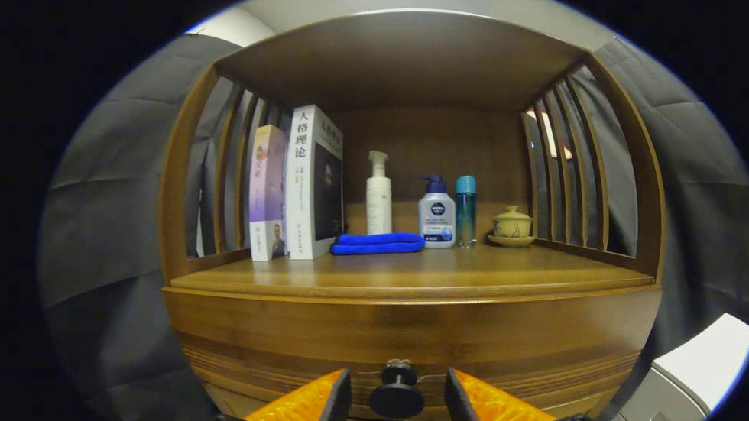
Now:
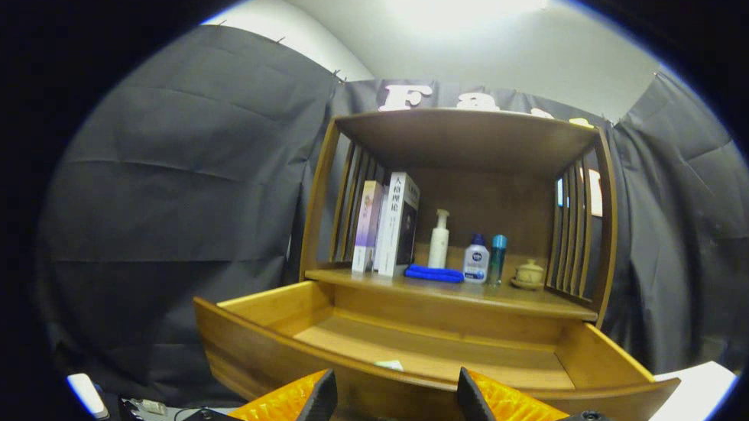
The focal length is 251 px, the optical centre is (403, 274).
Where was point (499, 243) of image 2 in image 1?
[465, 186]
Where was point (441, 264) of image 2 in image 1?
[386, 228]
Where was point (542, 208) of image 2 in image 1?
[512, 143]
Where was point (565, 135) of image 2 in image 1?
[541, 49]
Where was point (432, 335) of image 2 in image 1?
hidden
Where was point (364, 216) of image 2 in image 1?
[258, 175]
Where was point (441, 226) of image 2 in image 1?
[378, 174]
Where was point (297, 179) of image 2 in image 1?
[200, 159]
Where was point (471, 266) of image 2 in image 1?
[431, 223]
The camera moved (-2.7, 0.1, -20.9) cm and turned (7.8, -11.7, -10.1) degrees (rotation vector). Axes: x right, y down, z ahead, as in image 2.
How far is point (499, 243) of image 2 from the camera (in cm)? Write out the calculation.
In image 1: (465, 186)
Lens distortion: too large to triangulate
Estimated depth ≈ 59.4 cm
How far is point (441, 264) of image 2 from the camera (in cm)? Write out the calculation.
In image 1: (386, 228)
Lens distortion: too large to triangulate
Estimated depth ≈ 62.2 cm
